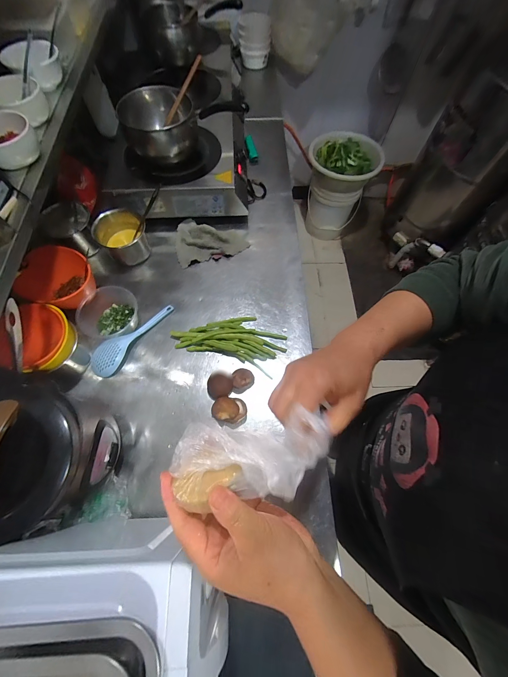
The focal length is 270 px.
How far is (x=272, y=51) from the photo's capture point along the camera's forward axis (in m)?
1.123

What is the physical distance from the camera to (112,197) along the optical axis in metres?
0.732

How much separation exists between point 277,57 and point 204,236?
3.325 ft

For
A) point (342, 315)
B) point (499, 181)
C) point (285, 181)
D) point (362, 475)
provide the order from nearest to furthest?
point (362, 475) < point (285, 181) < point (499, 181) < point (342, 315)

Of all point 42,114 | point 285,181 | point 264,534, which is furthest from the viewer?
point 285,181

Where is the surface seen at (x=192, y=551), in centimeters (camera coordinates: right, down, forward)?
(-5.0, 17.4, 21.9)

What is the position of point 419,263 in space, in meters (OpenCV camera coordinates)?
(0.998, -0.449, 1.611)

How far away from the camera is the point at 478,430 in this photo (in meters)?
0.216

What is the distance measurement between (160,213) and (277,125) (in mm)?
637

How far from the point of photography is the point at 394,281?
1.646 meters

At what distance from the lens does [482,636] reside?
0.173 metres

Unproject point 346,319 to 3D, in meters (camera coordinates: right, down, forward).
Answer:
(0.578, -0.120, 1.681)

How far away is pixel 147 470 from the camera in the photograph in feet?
1.897

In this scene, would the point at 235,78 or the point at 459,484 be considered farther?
the point at 235,78

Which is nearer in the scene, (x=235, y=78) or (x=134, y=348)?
(x=134, y=348)

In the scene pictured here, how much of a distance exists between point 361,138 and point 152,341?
1652 mm

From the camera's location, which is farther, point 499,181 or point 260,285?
point 499,181

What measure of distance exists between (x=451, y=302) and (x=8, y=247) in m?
0.671

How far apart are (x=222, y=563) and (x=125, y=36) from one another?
1711mm

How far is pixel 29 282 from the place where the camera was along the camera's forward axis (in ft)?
2.181

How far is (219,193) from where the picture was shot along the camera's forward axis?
75.4 cm

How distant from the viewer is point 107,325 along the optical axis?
2.297 ft

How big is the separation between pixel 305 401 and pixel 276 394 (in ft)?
0.133
